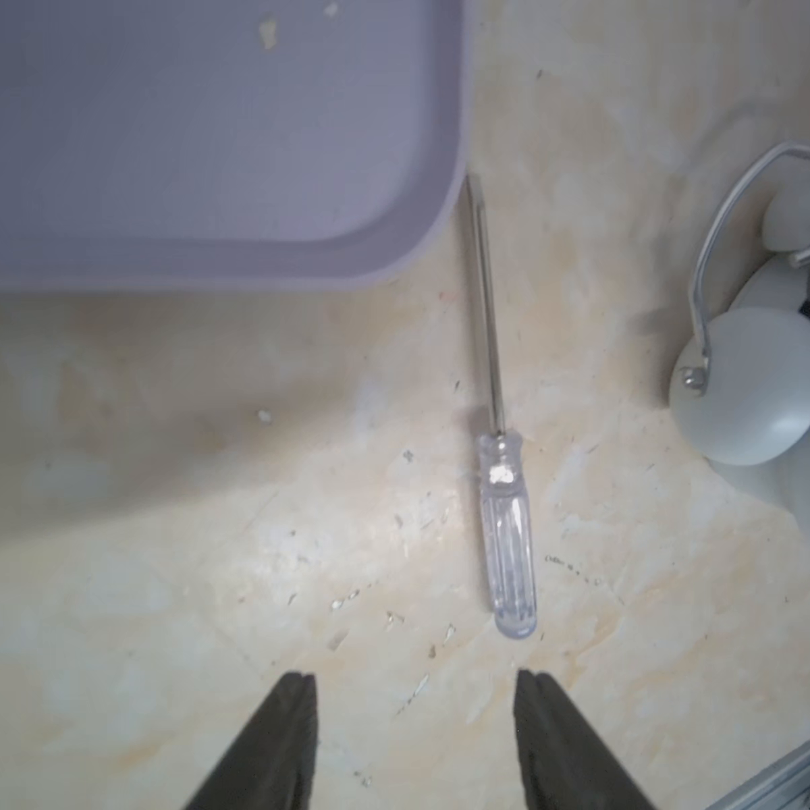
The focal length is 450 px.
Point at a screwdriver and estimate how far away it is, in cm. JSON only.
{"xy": [503, 491], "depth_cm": 15.4}
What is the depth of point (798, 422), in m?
0.124
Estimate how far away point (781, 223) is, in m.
0.153
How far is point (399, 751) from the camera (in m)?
0.176
